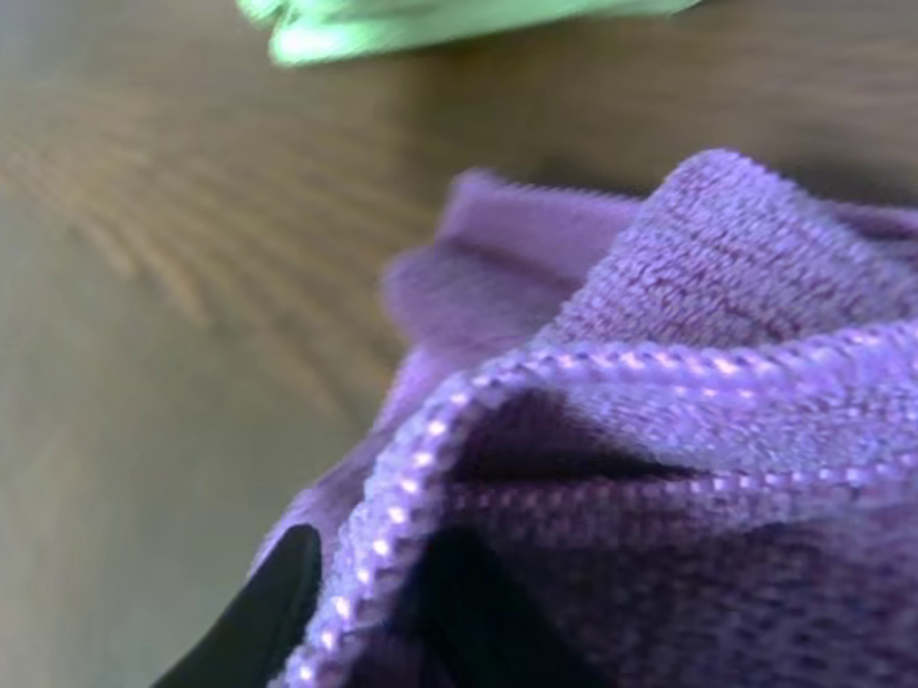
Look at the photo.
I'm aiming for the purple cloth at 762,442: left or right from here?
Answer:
right
